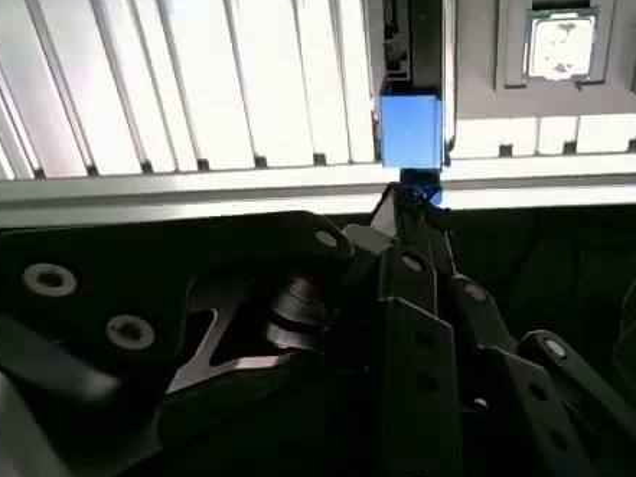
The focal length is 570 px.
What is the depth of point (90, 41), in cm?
34.0
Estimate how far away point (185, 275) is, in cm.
8.7
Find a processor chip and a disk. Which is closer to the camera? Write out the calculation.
Processor chip: at (563, 43), depth: about 30.4 cm
Disk: at (413, 130), depth: about 19.5 cm
Comparison: 19.5 < 30.4
Closer to the camera: disk
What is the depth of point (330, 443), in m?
0.08
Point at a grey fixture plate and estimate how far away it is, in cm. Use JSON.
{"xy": [551, 101], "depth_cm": 33.1}
